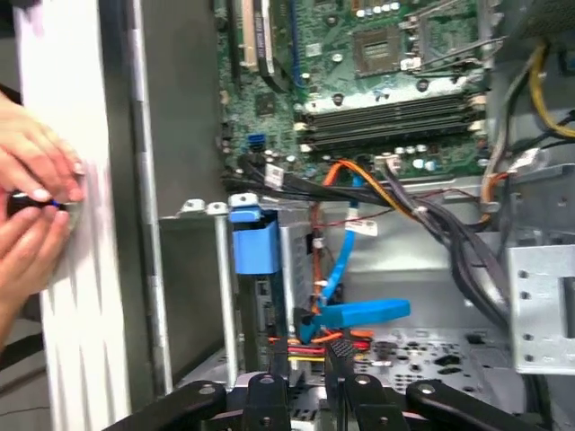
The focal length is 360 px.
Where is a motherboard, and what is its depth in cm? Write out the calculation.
Position in the image: (362, 81)
Edge pixels: (221, 90), (487, 90)
Span in the image = 487 − 221 = 266 px
Real span ≈ 24.7 cm
Depth = focal length × real span / span in the image = 360 × 24.7 / 266 = 33.4 cm
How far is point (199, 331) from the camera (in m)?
0.291
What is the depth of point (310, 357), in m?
0.208
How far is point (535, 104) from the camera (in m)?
0.268
